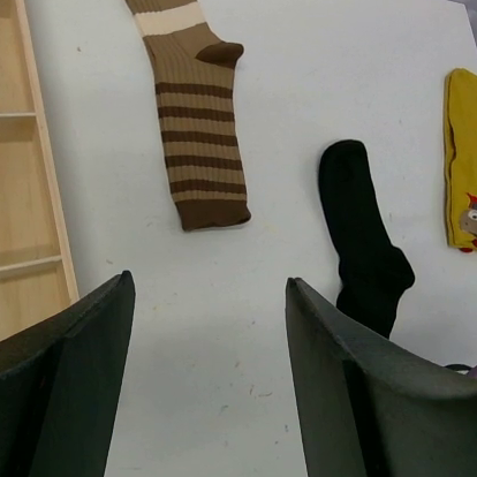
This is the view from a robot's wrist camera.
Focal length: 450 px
axial distance tip to the brown-and-cream striped sock at pixel (194, 65) (inches) ... 13
the black sock at pixel (375, 270) left/right of gripper ... right
forward gripper travel left to the black sock at pixel (375, 270) (inches) ... 8
